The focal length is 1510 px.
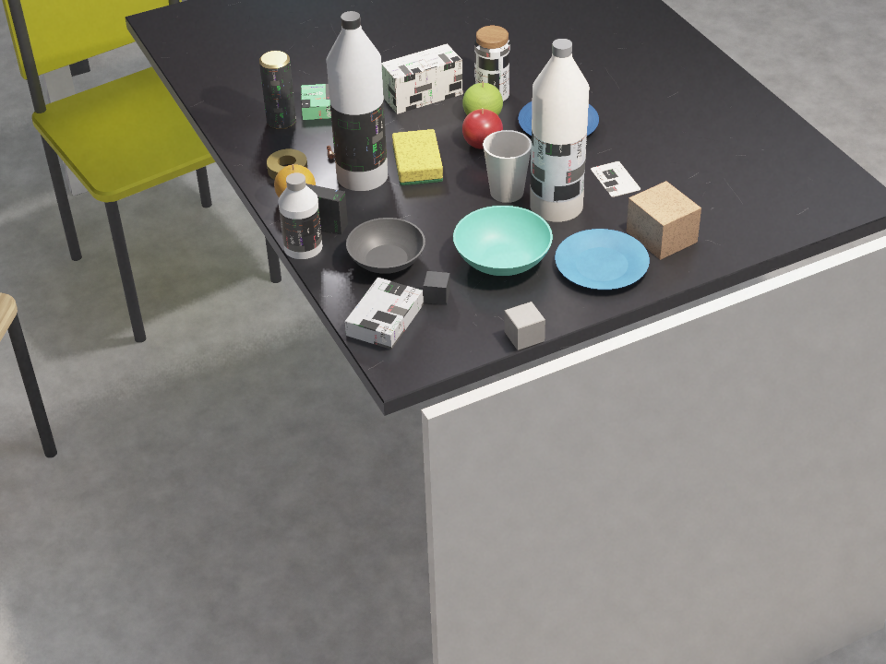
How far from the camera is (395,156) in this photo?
2.592m

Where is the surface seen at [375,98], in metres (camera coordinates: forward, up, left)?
(2.438, 0.378, 0.110)

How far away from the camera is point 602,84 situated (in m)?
2.767

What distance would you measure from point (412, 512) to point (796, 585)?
2.911 ft

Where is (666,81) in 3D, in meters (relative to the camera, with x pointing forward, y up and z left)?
(2.769, 0.460, -0.410)

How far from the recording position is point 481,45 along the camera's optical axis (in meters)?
2.650

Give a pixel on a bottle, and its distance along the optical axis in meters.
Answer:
(357, 108), 2.435 meters

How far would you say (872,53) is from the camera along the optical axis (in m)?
4.546

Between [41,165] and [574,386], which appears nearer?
[574,386]

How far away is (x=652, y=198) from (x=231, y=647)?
1.290m

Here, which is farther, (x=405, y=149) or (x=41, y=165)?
(x=41, y=165)

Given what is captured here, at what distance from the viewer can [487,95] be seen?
8.668 ft

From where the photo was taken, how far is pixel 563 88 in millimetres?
2312

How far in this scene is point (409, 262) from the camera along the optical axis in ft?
7.722

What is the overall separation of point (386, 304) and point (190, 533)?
1.151 m

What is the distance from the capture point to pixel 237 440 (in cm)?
343.2

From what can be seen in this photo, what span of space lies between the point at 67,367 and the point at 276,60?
1308 millimetres
